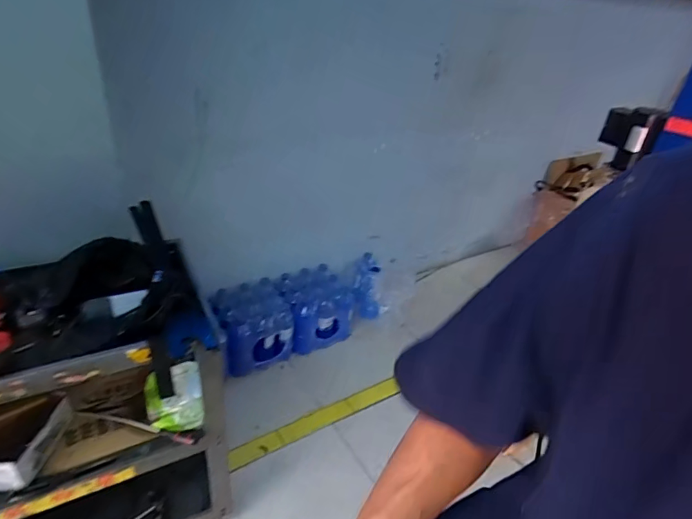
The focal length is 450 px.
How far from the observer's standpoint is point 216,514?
4.083ft

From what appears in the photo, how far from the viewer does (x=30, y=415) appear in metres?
0.966

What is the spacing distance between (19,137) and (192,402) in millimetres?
726

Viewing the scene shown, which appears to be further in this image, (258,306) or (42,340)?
(258,306)

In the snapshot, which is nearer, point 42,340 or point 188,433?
point 42,340

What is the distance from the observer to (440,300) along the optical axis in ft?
7.914

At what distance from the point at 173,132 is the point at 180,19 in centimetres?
50.5

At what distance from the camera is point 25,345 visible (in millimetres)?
857

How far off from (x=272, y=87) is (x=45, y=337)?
116.1cm

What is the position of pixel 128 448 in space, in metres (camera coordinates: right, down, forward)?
(-0.497, 0.432, 1.025)

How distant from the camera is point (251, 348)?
5.881 ft

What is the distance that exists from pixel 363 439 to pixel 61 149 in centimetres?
132.1

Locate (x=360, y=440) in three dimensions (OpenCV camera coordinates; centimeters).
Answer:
(5.2, 66.6, 164.4)

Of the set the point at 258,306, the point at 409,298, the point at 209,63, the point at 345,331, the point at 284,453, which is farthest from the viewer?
the point at 409,298

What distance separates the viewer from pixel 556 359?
24.4 centimetres

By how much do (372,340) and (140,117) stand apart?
1359 mm

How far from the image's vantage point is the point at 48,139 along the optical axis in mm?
1035

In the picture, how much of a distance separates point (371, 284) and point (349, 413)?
2.134ft

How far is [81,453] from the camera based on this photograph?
1.013m

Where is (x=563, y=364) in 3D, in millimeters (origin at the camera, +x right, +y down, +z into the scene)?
(117, 57, 240)

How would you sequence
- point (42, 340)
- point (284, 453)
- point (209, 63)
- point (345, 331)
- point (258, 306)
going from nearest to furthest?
1. point (42, 340)
2. point (209, 63)
3. point (284, 453)
4. point (258, 306)
5. point (345, 331)

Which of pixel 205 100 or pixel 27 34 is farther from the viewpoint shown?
pixel 205 100

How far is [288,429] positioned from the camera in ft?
5.469
